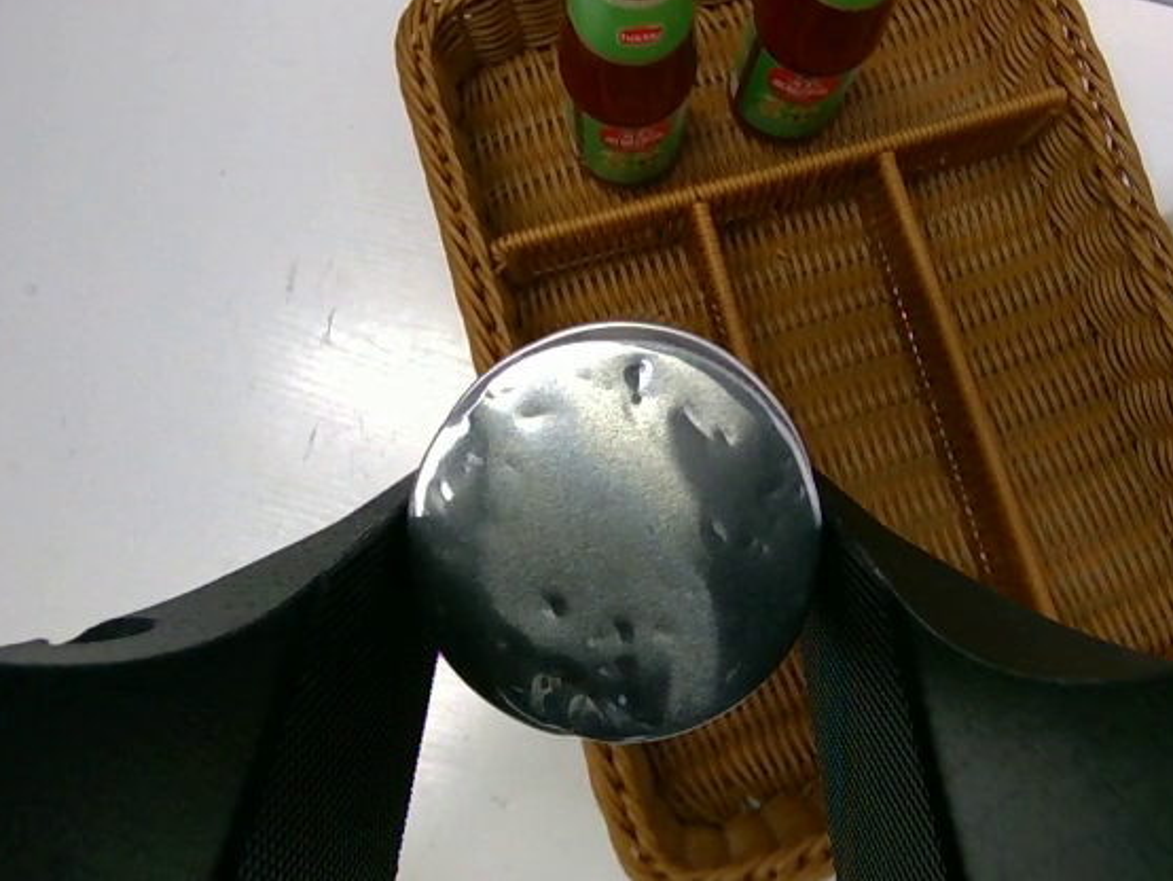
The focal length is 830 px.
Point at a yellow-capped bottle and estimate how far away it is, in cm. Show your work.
Location: (627, 49)
Endpoints: (566, 24), (691, 24)
Span in pixels = 691 - 566 = 125 px
True span: about 4.1 cm
Distance from the camera = focal length * true span / span in pixels = 830 * 4.1 / 125 = 27.2 cm
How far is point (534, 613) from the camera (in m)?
0.112
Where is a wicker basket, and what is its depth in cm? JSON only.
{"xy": [989, 335], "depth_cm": 39.5}
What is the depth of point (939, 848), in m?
0.073
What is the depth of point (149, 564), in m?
0.377
